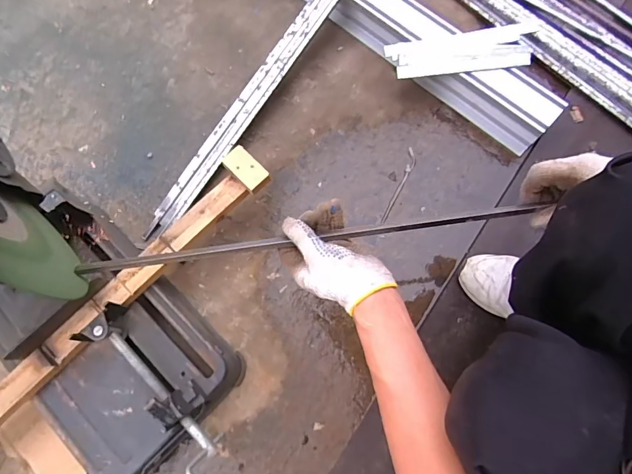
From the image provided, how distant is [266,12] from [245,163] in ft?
1.496

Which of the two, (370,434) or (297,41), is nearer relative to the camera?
(370,434)

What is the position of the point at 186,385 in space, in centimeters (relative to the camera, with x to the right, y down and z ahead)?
(-19.6, 22.4, 59.7)

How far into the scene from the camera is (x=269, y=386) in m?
0.678

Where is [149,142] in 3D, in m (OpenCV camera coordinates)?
(-0.345, -0.195, 0.818)

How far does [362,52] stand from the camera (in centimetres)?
86.8

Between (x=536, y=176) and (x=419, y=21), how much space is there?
470 mm

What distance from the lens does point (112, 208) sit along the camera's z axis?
772mm

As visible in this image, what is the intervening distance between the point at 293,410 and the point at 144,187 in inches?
20.28

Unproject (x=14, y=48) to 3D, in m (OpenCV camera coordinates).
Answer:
(-0.682, -0.425, 0.891)

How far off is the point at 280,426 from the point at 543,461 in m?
0.494

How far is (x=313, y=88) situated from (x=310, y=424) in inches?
25.99

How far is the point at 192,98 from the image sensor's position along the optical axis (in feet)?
2.783

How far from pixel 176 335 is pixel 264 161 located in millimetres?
372

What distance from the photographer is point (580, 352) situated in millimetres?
268

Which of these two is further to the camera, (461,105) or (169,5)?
(169,5)

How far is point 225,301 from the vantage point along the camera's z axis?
72.8cm

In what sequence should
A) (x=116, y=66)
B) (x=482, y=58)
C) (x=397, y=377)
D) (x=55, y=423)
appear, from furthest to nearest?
(x=116, y=66) → (x=482, y=58) → (x=55, y=423) → (x=397, y=377)

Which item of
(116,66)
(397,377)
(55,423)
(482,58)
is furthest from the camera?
(116,66)

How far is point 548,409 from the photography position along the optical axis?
0.844ft

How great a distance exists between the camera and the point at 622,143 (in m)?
0.767

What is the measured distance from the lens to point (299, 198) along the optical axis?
784 mm

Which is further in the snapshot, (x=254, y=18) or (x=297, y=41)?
(x=254, y=18)
